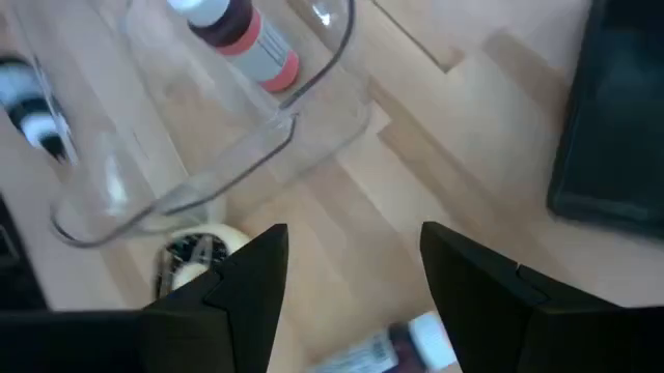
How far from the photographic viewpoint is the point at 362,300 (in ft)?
0.689

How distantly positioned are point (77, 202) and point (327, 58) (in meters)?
0.250

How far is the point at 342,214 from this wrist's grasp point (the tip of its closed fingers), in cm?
11.1

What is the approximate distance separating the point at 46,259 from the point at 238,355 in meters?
0.331

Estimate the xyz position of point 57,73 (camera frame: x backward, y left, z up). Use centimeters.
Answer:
(-31.9, 26.2, 10.6)

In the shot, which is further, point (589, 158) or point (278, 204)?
point (278, 204)

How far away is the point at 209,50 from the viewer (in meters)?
0.269

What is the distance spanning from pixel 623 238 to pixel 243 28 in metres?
0.220

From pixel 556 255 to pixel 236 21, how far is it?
204mm

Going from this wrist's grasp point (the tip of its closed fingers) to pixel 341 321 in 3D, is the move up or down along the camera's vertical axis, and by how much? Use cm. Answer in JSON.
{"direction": "down", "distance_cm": 6.9}

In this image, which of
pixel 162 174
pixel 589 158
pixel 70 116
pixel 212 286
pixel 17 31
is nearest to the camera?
pixel 212 286

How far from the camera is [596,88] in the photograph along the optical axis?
18.0 cm

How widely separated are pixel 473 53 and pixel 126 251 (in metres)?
0.295

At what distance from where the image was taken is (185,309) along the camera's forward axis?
0.058 meters

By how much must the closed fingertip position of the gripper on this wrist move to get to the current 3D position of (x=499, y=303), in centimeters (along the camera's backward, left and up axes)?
(4.3, -2.3, -0.5)

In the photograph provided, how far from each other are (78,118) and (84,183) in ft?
0.204

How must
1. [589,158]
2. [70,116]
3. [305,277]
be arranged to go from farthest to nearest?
[70,116], [305,277], [589,158]

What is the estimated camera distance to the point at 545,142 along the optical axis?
19.0 centimetres

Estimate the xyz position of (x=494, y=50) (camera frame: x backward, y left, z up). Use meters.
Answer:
(-0.204, -0.100, 0.082)

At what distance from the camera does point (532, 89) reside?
195mm

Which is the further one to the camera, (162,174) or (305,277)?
(162,174)

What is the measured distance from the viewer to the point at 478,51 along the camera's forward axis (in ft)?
0.680

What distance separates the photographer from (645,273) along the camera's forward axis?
0.169 meters

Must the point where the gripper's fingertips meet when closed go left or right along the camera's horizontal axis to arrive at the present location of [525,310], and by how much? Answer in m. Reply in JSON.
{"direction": "right", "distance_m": 0.024}

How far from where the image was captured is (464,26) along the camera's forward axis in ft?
0.694

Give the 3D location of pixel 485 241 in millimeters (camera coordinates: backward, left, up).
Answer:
(-194, -89, -34)

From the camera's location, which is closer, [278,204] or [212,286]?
[212,286]
